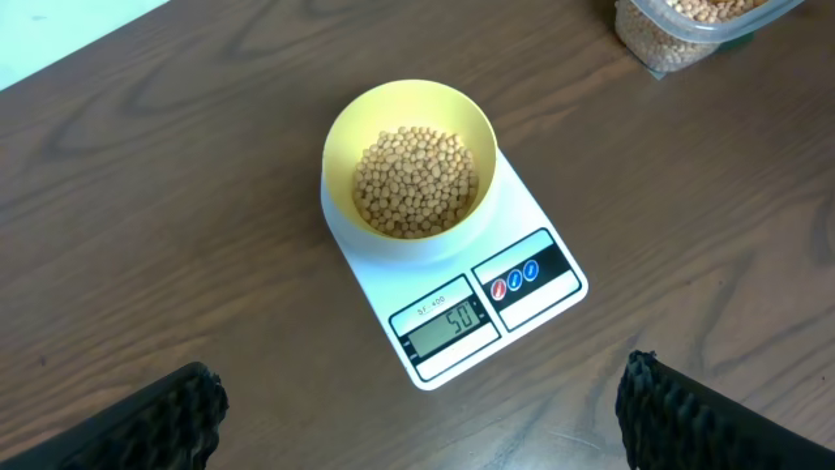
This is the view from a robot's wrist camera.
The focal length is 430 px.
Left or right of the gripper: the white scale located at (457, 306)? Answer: right
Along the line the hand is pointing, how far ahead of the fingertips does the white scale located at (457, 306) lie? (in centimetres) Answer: around 19.5 centimetres
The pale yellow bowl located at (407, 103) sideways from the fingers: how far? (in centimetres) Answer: 1.0 centimetres to the left
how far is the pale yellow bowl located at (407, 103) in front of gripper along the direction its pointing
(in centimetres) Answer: around 25.9 centimetres
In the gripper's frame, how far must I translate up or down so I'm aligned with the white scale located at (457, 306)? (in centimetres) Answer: 11.7 centimetres down
